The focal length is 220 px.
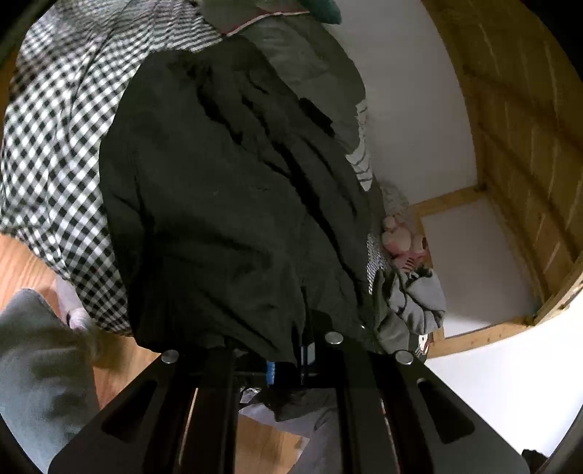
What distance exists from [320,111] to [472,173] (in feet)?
5.05

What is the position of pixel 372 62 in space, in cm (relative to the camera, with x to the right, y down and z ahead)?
(44.7, -97.0, 84.3)

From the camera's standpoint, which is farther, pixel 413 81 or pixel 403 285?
pixel 413 81

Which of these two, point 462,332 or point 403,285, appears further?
point 462,332

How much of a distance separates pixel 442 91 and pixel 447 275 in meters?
1.18

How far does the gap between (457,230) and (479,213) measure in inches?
9.97

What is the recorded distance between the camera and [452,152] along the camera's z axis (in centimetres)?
114.8

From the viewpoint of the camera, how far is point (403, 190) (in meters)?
1.49

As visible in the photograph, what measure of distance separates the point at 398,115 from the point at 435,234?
0.89m

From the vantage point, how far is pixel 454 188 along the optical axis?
4.508 feet

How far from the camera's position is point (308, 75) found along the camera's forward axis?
453mm

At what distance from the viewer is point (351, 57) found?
2.774 ft

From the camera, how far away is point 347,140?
611 millimetres

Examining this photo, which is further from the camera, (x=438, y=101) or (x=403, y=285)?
(x=438, y=101)

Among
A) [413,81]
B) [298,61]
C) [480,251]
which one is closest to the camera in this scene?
[298,61]

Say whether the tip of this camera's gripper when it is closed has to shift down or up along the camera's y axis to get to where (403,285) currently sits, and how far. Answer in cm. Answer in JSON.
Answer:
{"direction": "down", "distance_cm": 10.4}

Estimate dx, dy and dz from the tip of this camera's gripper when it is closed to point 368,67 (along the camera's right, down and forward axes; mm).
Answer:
(431, -984, 743)

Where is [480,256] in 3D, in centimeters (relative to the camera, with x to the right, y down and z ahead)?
(129.8, 8.7, 110.5)

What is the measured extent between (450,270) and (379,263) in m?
0.86

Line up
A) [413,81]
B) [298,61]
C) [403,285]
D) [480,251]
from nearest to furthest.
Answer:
[298,61], [403,285], [413,81], [480,251]

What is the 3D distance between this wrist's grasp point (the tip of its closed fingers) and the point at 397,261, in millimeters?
1086

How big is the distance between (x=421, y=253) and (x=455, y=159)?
808 mm

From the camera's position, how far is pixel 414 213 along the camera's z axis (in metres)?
1.58

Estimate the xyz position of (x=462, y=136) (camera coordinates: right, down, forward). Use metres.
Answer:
(1.170, -0.717, 1.040)

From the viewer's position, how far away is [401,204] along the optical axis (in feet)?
4.49

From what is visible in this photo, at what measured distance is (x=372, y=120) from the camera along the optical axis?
1137mm
